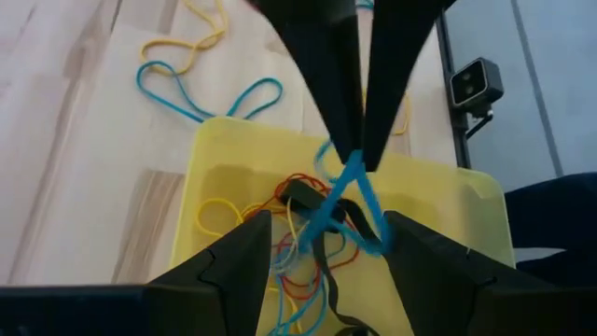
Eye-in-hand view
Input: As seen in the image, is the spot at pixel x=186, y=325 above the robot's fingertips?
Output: nope
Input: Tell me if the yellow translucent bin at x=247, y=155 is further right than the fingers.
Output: nope
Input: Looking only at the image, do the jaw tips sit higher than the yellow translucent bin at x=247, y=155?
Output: nope
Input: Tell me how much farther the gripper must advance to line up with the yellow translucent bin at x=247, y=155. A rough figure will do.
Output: about 6 in
